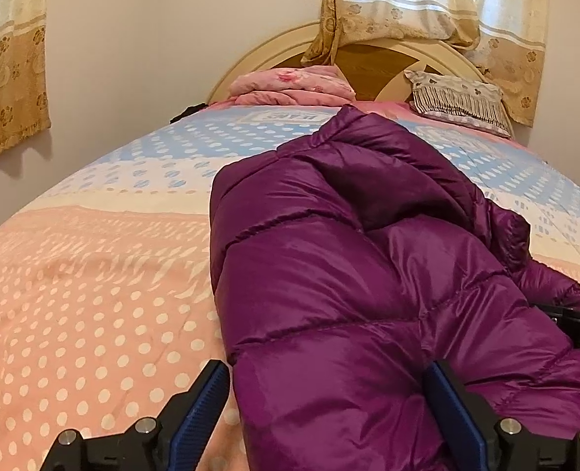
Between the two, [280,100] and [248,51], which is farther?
[248,51]

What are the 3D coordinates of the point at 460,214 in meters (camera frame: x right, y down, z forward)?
(0.098, -0.015, 0.156)

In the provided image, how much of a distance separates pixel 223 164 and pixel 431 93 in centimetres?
131.6

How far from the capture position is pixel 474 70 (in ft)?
4.387

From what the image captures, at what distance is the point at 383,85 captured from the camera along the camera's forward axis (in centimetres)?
154.2

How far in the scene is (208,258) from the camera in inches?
10.61

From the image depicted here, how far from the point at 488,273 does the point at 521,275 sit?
0.058 metres

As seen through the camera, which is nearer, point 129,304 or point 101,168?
point 129,304

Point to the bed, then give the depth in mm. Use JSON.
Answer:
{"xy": [78, 317], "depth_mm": 200}

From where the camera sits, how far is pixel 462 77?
4.505 feet

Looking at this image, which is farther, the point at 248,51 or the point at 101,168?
the point at 248,51

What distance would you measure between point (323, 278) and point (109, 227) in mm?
324

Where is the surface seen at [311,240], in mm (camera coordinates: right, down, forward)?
(9, 2, 124)

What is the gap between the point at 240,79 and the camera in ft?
4.193

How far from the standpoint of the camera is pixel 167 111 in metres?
1.917

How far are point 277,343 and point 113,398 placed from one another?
0.130 metres

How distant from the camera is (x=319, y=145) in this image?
165mm

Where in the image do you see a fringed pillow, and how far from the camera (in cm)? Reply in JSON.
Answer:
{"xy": [458, 99], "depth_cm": 129.4}

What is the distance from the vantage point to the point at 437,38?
1.301 meters
